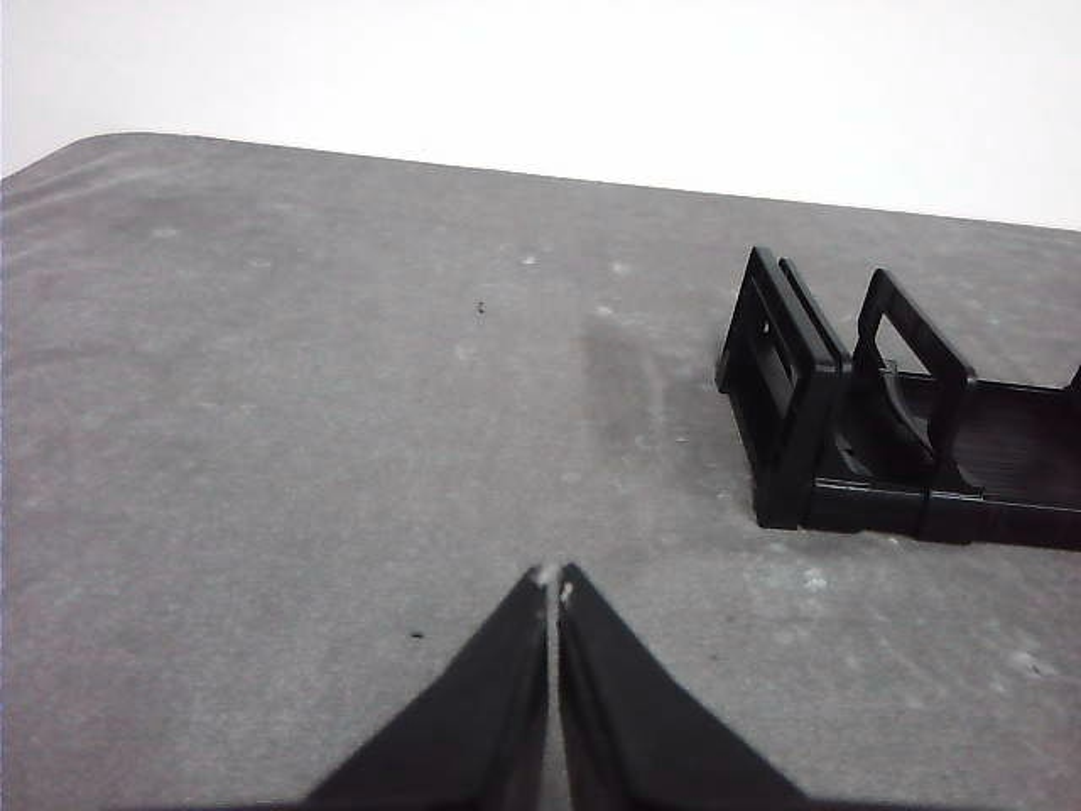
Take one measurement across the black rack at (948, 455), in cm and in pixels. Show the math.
True size ≈ 10.3 cm
Edges: (892, 532), (911, 299)
Size in the image = √((911 − 892)² + (532 − 299)²) = 234 px
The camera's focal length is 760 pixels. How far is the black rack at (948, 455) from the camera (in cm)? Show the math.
Distance = focal length × true size / size in the image = 760 × 10.3 / 234 = 33.5 cm
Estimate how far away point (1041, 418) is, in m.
0.409
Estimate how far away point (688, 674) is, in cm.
25.4
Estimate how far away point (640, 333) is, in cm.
45.9
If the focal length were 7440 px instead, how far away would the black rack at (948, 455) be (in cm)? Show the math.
Distance = focal length × true size / size in the image = 7440 × 10.3 / 234 = 327.5 cm
